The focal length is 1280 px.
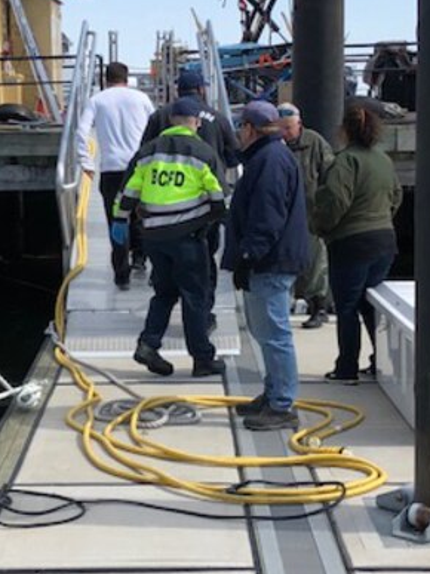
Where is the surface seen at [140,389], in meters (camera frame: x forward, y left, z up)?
(7.35, 0.43, -0.59)

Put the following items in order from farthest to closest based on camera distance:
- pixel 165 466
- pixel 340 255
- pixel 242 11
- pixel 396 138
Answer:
1. pixel 242 11
2. pixel 396 138
3. pixel 340 255
4. pixel 165 466

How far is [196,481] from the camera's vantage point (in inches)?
221

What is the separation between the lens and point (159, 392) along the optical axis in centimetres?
725

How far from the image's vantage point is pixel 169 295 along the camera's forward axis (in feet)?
25.0

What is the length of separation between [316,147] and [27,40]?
1197cm

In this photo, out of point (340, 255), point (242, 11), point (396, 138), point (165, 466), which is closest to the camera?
point (165, 466)

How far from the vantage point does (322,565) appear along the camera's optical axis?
4617 mm

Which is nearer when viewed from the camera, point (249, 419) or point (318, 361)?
point (249, 419)

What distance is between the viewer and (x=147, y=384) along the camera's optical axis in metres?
7.48

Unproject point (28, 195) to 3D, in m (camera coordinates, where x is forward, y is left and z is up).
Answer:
(18.73, 2.75, 1.36)

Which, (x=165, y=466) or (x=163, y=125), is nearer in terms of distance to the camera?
(x=165, y=466)

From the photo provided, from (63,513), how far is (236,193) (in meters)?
1.96

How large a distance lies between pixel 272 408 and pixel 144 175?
1.64 metres

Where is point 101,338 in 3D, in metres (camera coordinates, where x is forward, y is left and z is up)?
(8.51, 0.76, -0.35)

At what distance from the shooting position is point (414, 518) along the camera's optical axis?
4.87m

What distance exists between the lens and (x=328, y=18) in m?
9.87

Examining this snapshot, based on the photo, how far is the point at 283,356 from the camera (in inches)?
251

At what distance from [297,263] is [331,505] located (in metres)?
1.43

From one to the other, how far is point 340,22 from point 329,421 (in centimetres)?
442

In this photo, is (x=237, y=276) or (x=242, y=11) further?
(x=242, y=11)

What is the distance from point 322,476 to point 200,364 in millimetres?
2083

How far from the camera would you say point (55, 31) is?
68.9ft
